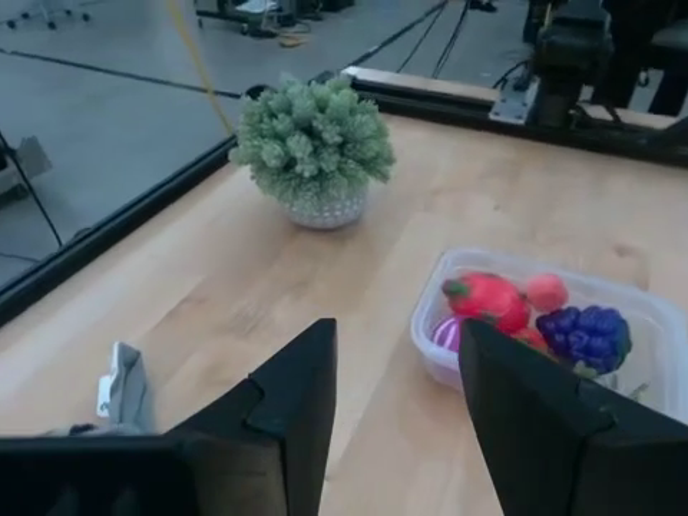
Input: Give the depth of the wooden table near 571,194 relative to the camera.
A: 5.5 centimetres
B: 25.0 centimetres
C: 53.5 centimetres
D: 11.7 centimetres
Output: C
Input: Give the depth of point 648,258 relative to the camera.
A: 86.4 centimetres
B: 331.4 centimetres
C: 169.2 centimetres
D: 44.1 centimetres
Output: D
Input: Give the depth of point 135,113 relative to the camera.
A: 179.3 centimetres
B: 271.4 centimetres
C: 410.6 centimetres
D: 118.5 centimetres
Output: B
Input: Give the depth of point 399,264 relative to the camera.
A: 43.9 centimetres
B: 22.5 centimetres
C: 11.5 centimetres
D: 5.9 centimetres
Output: A
Input: Give the depth of the green plant near 314,144 relative to the camera.
A: 41.0 centimetres
B: 14.3 centimetres
C: 24.2 centimetres
D: 69.4 centimetres
Output: A
Input: Give the depth of the tupperware near 671,328 relative to the camera.
A: 30.3 centimetres
B: 66.4 centimetres
Output: A
